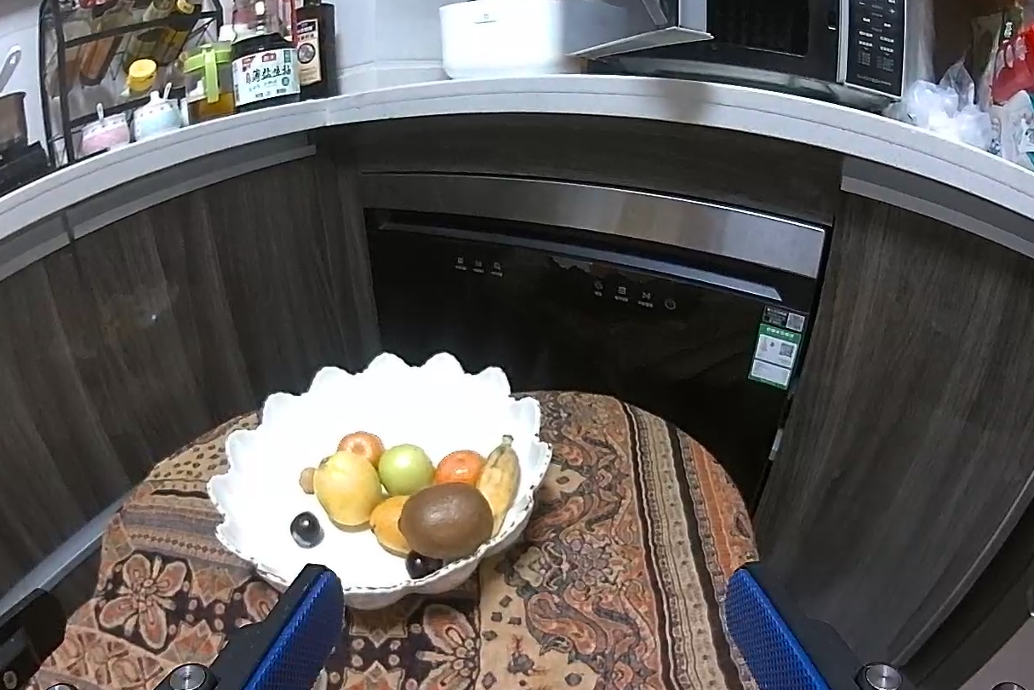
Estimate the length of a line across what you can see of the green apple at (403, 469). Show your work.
True size ~ 4.4 cm
Edges: (381, 481), (428, 457)
Apparent size = sqrt((428 - 381)**2 + (481 - 457)**2) = 53 px
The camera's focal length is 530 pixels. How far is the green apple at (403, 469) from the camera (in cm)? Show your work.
Distance = focal length * true size / apparent size = 530 * 4.4 / 53 = 44.0 cm
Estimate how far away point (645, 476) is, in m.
0.474
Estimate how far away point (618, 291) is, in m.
0.556
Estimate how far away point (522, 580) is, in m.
0.382
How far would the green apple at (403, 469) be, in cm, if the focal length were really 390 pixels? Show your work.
Distance = focal length * true size / apparent size = 390 * 4.4 / 53 = 32.4 cm
